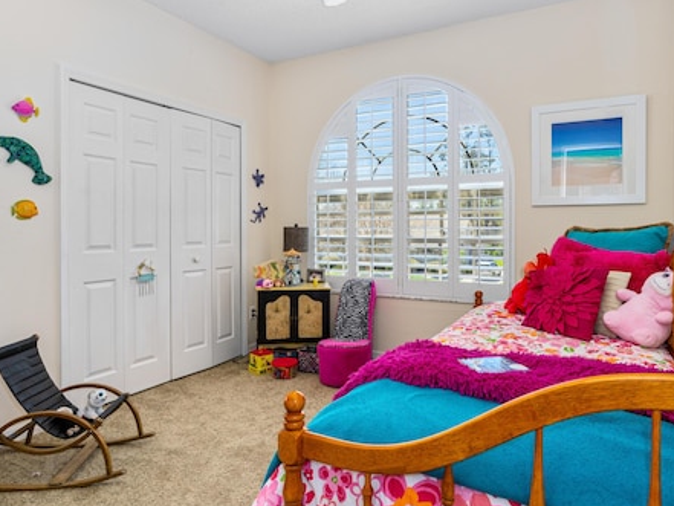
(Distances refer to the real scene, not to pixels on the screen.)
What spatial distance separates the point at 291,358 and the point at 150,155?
186 cm

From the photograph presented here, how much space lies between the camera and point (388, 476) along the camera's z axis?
1.17m

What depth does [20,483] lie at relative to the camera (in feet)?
7.62

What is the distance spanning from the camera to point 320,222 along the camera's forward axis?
14.0 ft

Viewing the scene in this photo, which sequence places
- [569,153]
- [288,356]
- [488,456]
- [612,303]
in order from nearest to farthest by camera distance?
1. [488,456]
2. [612,303]
3. [569,153]
4. [288,356]

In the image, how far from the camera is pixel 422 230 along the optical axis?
148 inches

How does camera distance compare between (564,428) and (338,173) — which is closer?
(564,428)

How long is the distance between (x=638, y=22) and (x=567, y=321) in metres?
2.17

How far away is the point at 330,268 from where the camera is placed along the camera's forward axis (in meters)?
4.23

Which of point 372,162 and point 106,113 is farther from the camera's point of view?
point 372,162

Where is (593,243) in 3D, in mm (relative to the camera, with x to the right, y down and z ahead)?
(1572, -57, 2783)

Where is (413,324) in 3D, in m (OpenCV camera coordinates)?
(0.63, 0.58, 3.83)

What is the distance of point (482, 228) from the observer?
352 centimetres

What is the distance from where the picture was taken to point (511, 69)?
335 centimetres

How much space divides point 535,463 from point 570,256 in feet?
5.87

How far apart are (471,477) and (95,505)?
181cm

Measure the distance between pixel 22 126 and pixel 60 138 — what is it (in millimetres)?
200

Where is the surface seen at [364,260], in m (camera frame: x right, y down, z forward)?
(0.24, 0.06, 4.03)

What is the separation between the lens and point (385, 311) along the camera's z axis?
3.95 meters

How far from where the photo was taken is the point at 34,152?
2752 mm

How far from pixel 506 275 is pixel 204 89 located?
9.20 ft

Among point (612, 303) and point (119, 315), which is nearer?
point (612, 303)

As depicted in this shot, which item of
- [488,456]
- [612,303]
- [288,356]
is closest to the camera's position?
[488,456]
